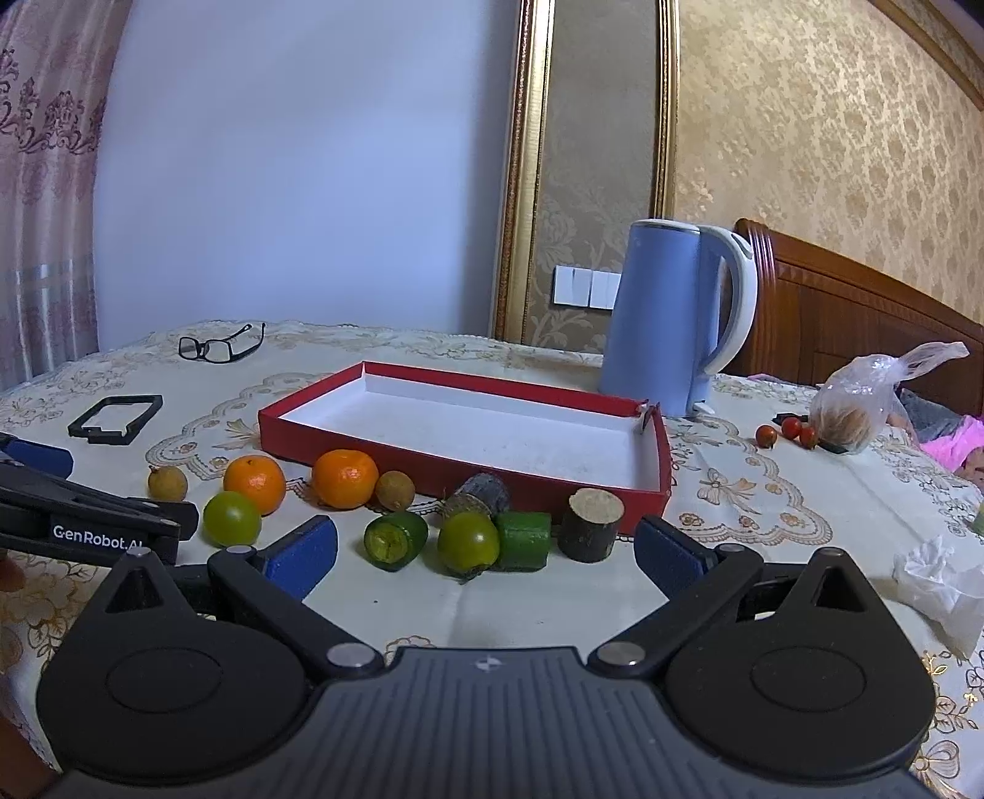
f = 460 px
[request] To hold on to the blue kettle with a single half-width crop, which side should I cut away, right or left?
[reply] Left.
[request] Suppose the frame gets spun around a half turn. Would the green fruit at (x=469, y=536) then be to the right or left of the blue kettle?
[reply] Right.
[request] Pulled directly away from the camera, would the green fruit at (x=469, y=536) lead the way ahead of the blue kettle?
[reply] No.
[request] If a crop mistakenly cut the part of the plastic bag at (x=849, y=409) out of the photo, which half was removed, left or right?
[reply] Right.
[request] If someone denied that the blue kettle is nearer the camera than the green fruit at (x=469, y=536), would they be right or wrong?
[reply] Right.
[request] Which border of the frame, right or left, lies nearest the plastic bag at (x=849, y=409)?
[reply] Right.
